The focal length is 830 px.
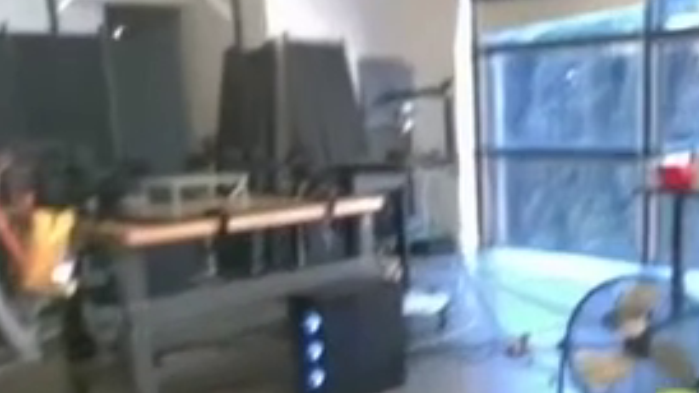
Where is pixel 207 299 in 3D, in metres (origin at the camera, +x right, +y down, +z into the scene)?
(-0.547, 0.416, 3.403)

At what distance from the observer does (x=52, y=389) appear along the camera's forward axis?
12.762 ft

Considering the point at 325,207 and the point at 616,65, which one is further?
the point at 616,65

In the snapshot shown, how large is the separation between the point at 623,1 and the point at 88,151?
2999 mm

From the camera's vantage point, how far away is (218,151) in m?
4.061

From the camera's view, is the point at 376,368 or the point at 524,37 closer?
the point at 376,368

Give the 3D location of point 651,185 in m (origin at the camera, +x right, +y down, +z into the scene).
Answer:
(1.411, -0.063, 3.727)

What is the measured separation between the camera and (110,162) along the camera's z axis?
3.718 m

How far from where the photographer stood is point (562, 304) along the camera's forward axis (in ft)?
14.619

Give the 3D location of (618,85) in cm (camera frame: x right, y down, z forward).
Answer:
(159.3, -66.5, 480.4)

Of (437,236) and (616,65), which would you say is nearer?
(616,65)

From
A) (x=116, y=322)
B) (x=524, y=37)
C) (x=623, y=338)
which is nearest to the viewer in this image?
(x=623, y=338)

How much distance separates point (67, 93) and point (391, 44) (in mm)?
1959

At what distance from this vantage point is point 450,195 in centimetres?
551.4

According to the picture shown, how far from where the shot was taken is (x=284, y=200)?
369.6cm

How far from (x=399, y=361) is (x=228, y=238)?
886 mm

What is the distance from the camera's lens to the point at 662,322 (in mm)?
2959

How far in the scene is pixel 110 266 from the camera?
3336 mm

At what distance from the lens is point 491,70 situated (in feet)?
18.143

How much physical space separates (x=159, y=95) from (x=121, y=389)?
1.428m

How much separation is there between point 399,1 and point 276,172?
6.206 feet

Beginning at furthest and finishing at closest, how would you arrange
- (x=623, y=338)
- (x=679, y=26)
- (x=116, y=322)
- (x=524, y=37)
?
(x=524, y=37), (x=679, y=26), (x=116, y=322), (x=623, y=338)

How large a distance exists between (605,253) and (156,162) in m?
2.642
